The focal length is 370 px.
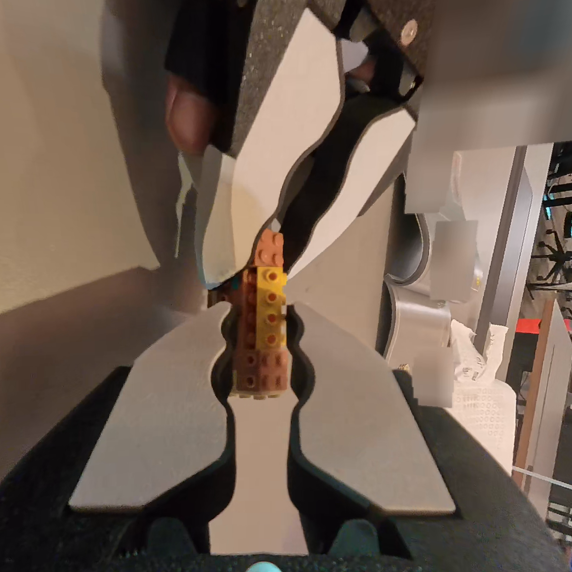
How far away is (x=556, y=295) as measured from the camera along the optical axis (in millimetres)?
5147

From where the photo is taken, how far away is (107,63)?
0.157 meters

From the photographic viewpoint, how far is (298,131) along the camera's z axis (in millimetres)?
125

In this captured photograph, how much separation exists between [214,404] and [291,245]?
0.093m

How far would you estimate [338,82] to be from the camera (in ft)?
0.404

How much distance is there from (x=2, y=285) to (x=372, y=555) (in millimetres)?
143

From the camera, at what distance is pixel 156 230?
17.0 cm

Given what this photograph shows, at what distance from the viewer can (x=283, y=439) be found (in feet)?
0.761

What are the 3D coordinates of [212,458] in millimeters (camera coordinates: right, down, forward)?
(-15, 34, 66)

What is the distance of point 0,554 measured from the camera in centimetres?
4.8

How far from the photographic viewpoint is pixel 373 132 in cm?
14.4

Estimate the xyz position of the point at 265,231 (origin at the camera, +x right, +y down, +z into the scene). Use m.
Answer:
(-0.009, -0.020, 0.149)

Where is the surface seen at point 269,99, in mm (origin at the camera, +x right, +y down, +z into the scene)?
(-6, -52, 113)

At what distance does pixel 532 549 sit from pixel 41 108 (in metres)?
0.186

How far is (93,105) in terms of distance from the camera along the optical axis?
0.500ft

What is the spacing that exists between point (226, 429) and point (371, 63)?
140mm
